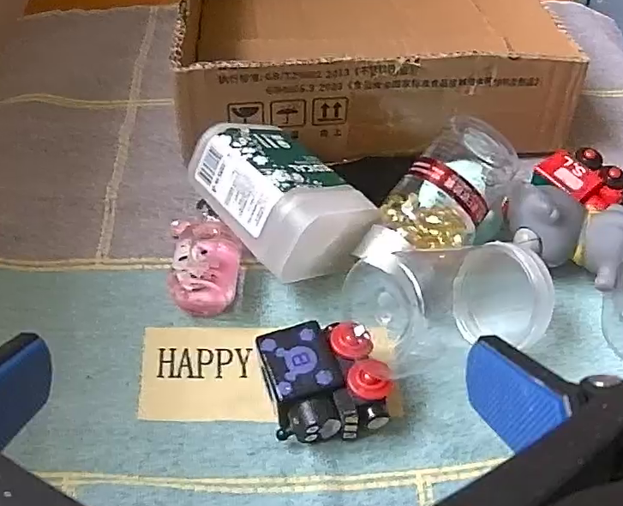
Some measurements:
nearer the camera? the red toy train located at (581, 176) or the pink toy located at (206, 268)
The pink toy.
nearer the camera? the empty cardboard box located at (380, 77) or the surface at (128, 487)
The surface at (128, 487).
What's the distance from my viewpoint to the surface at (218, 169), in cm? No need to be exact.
32 cm.
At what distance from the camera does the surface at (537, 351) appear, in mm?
311 mm.
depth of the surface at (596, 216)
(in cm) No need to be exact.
32 cm.
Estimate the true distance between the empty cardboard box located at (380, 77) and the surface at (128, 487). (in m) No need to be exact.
0.25 m.
